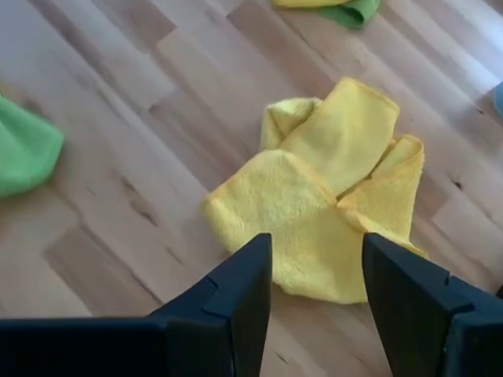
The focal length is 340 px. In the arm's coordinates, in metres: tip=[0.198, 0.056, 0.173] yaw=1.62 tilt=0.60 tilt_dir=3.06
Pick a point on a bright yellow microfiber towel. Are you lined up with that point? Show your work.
Bright yellow microfiber towel: at (322, 190)
Spot straight below the gripper: (286, 261)
Offset right in the image ≈ 0.030 m
Offset up in the image ≈ 0.060 m
Image right, in the arm's axes = (cos(yaw), sin(yaw)) = (cos(1.62), sin(1.62)) = (-0.049, 0.999)
Image up, in the arm's axes = (-sin(yaw), cos(yaw)) = (-0.999, -0.049)
Move = offset right · image right + offset up · image up = 0.030 · (-0.049, 0.999) + 0.060 · (-0.999, -0.049) = (-0.061, 0.027) m
New position = tip + move = (0.198, 0.056) + (-0.061, 0.027) = (0.137, 0.083) m
Length of the move = √((-0.061)² + 0.027²) = 0.067 m
Lined up (within 0.02 m)? 0.067 ≥ 0.02, so no
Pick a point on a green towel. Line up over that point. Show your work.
Green towel: at (352, 15)
Spot straight below the gripper: (286, 261)
Offset right in the image ≈ 0.072 m
Offset up in the image ≈ 0.258 m
Image right, in the arm's axes = (cos(yaw), sin(yaw)) = (cos(1.62), sin(1.62)) = (-0.049, 0.999)
Image up, in the arm's axes = (-sin(yaw), cos(yaw)) = (-0.999, -0.049)
Move = offset right · image right + offset up · image up = 0.072 · (-0.049, 0.999) + 0.258 · (-0.999, -0.049) = (-0.261, 0.059) m
New position = tip + move = (0.198, 0.056) + (-0.261, 0.059) = (-0.063, 0.115) m
Length of the move = √((-0.261)² + 0.059²) = 0.268 m
Lined up to begin with (within 0.02 m)? 0.268 ≥ 0.02, so no
